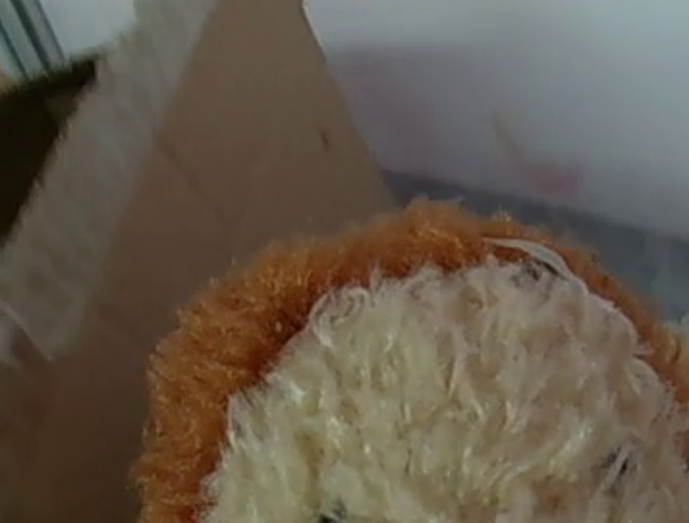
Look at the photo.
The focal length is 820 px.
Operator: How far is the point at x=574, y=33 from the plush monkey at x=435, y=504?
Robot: 341 mm
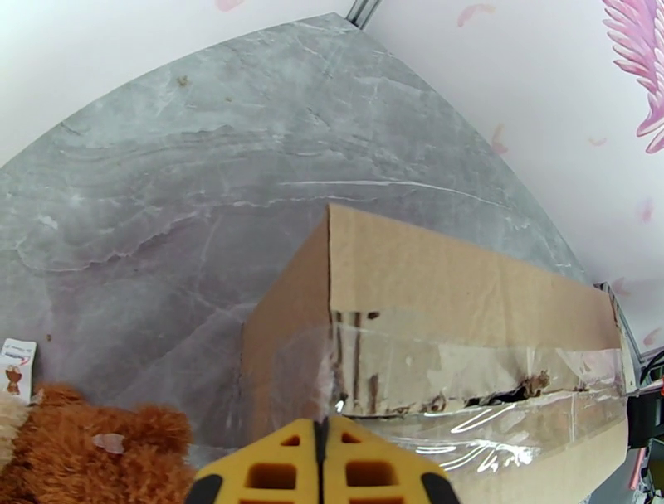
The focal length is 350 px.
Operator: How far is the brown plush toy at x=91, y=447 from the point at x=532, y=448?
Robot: 199 mm
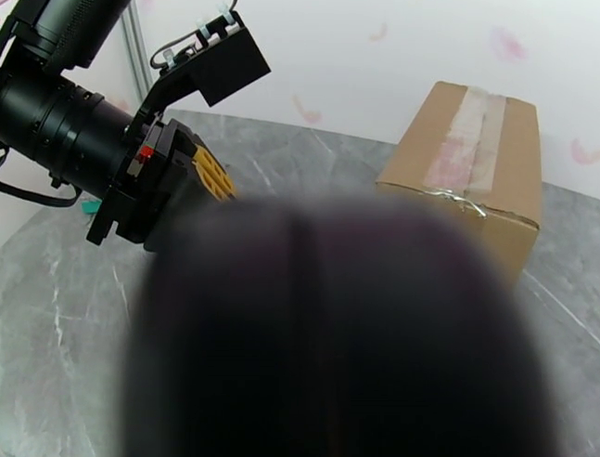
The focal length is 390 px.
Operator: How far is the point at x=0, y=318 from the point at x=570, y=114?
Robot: 866 mm
